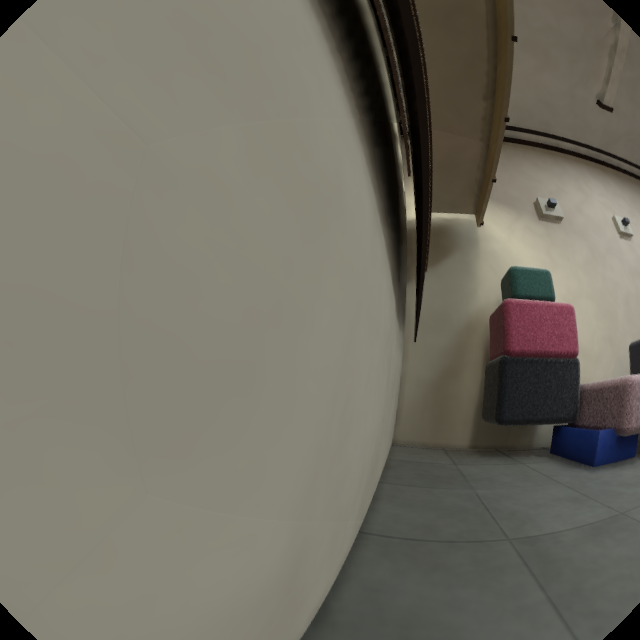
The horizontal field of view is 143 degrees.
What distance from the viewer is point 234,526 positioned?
83mm

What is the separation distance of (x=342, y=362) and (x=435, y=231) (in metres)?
2.680

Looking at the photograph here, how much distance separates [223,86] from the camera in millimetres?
63

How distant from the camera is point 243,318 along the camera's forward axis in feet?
0.308

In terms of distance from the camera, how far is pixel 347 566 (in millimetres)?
377

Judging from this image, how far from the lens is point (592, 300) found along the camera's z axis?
160.1 cm

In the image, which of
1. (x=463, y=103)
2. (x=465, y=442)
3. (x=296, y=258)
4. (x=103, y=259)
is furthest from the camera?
(x=465, y=442)

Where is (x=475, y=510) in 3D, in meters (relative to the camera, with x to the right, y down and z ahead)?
(0.558, 0.683, 0.623)

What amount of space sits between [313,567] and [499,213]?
3222mm

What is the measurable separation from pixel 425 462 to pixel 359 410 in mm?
1425

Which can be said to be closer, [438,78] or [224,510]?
[224,510]

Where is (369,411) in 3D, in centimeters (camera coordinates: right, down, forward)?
(8.7, 16.1, 42.8)

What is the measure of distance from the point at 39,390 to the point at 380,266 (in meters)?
0.472

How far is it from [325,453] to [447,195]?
2.491m

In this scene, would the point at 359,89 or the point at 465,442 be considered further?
the point at 465,442

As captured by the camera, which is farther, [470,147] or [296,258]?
[470,147]

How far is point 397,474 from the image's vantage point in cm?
111.5

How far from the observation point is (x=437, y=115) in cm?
124.9

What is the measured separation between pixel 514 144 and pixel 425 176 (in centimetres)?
404.0

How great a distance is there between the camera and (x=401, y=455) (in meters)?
1.545

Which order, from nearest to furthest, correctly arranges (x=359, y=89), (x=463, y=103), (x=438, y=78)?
(x=359, y=89) < (x=438, y=78) < (x=463, y=103)

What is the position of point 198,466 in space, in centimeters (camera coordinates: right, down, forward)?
(-4.0, 4.9, 6.9)

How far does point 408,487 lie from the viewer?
0.922 metres
